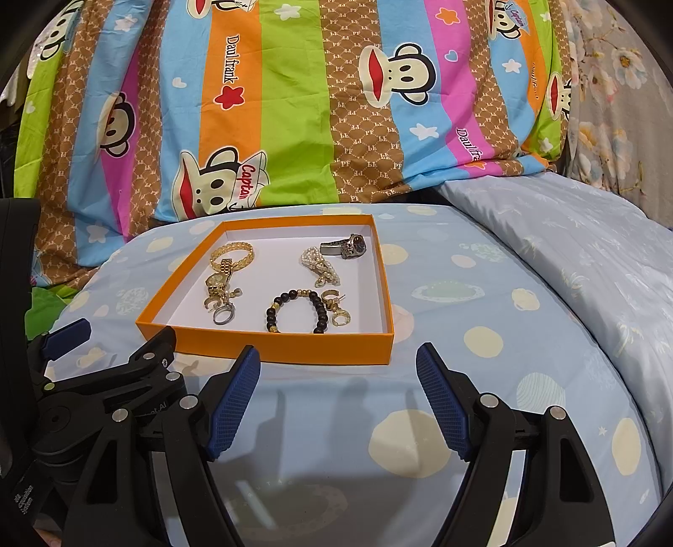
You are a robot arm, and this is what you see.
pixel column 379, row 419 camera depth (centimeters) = 14.2
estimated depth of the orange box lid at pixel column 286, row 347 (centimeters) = 16.8
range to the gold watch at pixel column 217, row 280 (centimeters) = 24.7
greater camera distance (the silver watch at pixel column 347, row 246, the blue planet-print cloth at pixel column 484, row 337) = silver watch
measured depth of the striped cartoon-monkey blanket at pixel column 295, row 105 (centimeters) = 45.3
